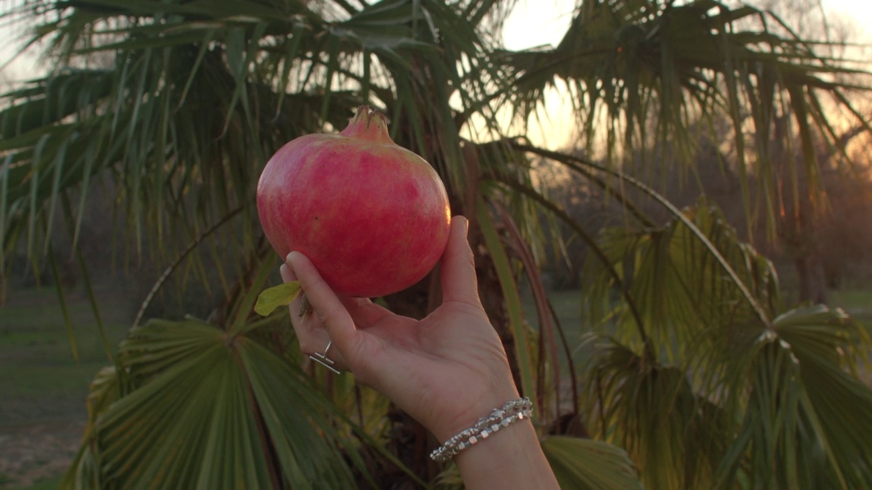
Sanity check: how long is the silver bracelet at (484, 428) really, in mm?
65 millimetres
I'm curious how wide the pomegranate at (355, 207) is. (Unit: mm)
102 millimetres
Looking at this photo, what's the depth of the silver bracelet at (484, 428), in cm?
58.0 centimetres
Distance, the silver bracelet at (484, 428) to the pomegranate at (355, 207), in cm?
15.2 centimetres
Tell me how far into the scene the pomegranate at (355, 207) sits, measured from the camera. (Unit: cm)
52.2 centimetres
